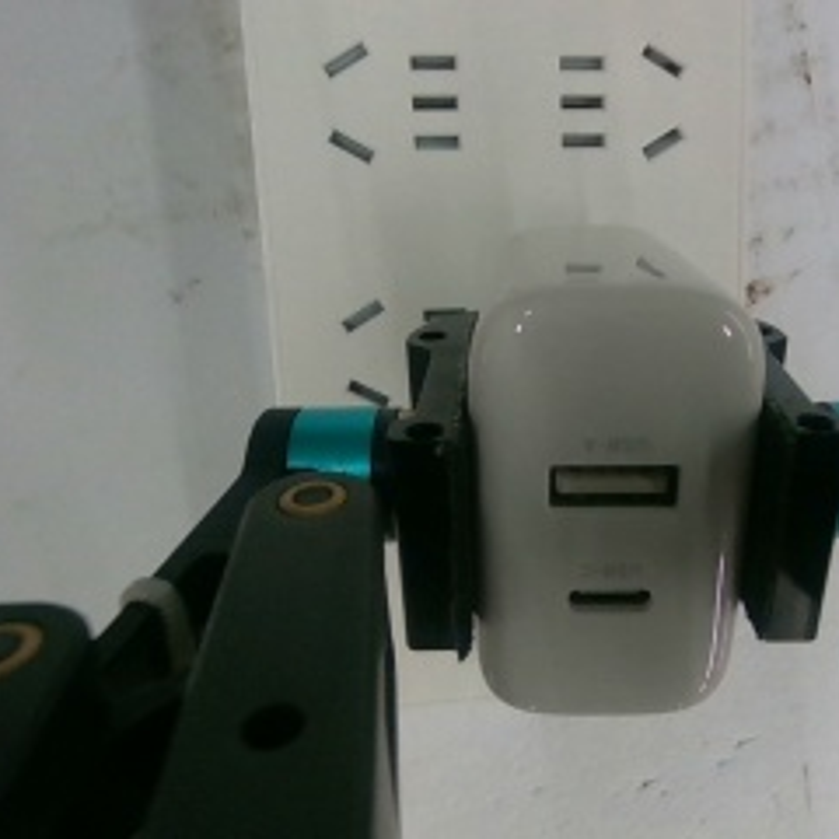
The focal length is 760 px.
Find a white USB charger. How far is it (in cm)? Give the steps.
Position in the image: (617, 508)
Edges: (480, 494), (742, 494)
Size in the image = 742 − 480 = 262 px
Actual size ≈ 3.1 cm
Distance = focal length × actual size / size in the image = 760 × 3.1 / 262 = 9.0 cm
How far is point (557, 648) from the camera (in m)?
0.095
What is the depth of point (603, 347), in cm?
8.3
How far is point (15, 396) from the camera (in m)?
0.154
